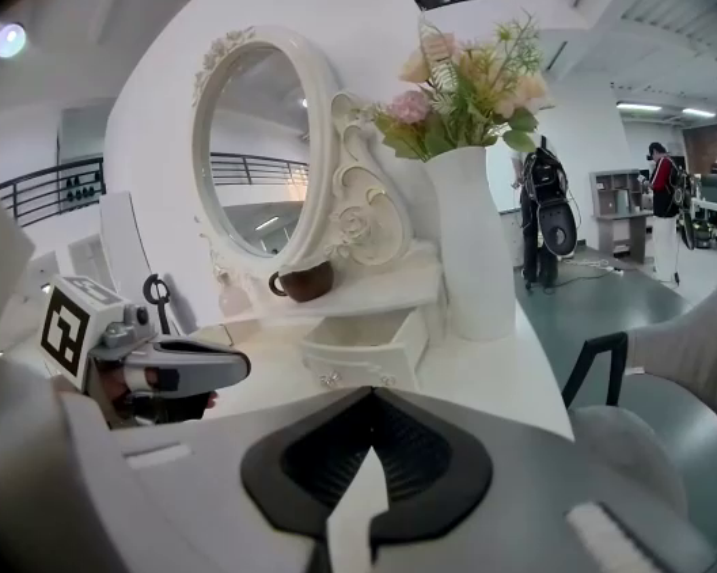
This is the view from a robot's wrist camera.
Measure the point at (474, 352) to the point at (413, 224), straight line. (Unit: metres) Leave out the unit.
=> 0.231
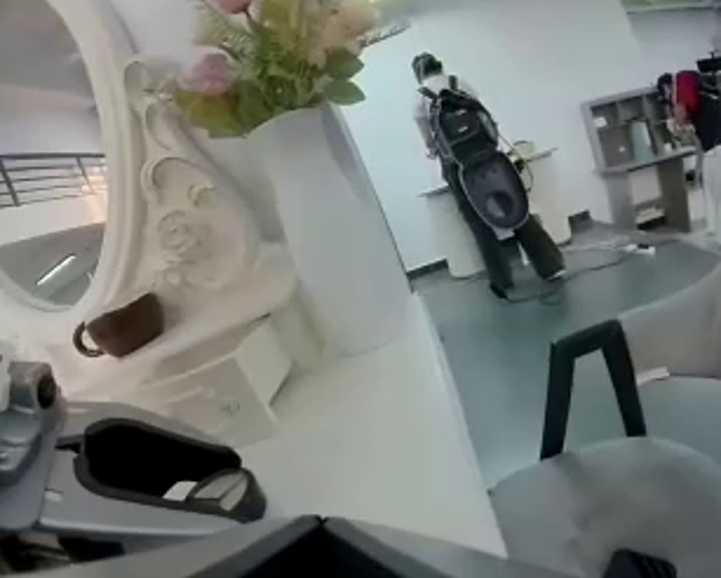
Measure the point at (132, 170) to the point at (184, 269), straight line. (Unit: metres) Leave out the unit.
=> 0.144
